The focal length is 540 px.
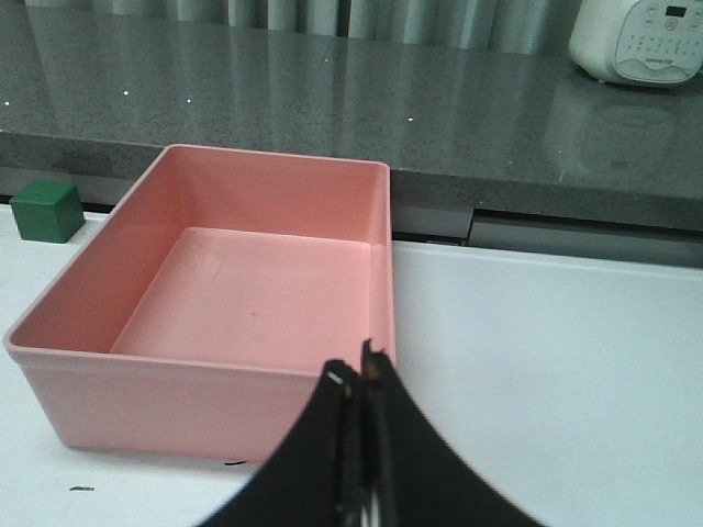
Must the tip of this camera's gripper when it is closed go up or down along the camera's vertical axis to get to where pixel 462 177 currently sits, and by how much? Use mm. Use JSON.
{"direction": "up", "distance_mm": 113}

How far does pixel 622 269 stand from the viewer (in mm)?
631

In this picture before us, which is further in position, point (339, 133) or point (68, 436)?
point (339, 133)

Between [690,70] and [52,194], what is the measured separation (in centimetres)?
94.8

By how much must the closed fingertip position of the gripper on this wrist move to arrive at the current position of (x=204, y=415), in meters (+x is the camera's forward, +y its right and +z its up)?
(0.236, -0.096, -0.075)

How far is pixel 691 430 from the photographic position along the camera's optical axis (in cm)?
43.9

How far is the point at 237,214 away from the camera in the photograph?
0.616m

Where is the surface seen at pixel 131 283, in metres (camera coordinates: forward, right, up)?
(0.491, -0.196, -0.030)

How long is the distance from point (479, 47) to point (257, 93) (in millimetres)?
559

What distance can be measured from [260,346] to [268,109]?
374mm

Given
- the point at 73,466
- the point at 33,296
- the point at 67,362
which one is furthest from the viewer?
the point at 33,296

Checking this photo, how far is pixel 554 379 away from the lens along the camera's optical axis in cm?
47.7

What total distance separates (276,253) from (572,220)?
1.141 feet

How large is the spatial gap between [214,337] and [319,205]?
0.649 ft

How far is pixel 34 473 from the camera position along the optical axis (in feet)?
1.208

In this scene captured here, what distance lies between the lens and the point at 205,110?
0.705 meters

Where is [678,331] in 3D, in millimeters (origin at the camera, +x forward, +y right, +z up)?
(543, 329, -80)

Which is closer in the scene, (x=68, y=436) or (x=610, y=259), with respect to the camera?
(x=68, y=436)

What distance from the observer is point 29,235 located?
1.929 feet

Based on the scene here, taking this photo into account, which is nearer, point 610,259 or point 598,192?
point 598,192

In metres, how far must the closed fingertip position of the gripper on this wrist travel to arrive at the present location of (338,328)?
0.389

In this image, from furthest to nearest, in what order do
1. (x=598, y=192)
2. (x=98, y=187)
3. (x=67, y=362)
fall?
(x=98, y=187) > (x=598, y=192) > (x=67, y=362)

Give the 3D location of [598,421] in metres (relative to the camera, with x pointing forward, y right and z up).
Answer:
(0.441, 0.202, -0.138)

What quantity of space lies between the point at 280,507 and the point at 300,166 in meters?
0.528

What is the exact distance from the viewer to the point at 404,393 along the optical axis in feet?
0.314

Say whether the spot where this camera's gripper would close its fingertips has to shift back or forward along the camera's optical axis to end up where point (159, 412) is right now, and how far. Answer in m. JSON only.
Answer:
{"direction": "forward", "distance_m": 0.236}

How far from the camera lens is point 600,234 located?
0.634 m
